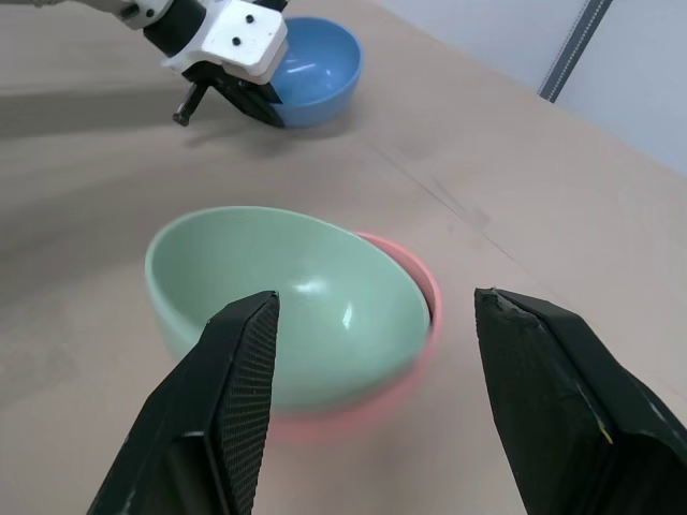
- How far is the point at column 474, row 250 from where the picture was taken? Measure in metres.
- about 0.369 metres
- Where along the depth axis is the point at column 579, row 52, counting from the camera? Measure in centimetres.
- about 72.9 centimetres
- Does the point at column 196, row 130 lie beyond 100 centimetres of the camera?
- no
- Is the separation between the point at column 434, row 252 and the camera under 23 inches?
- yes
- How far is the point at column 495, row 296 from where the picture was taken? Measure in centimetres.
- about 9.2 centimetres
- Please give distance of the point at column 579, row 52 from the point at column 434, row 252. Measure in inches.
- about 24.3 inches
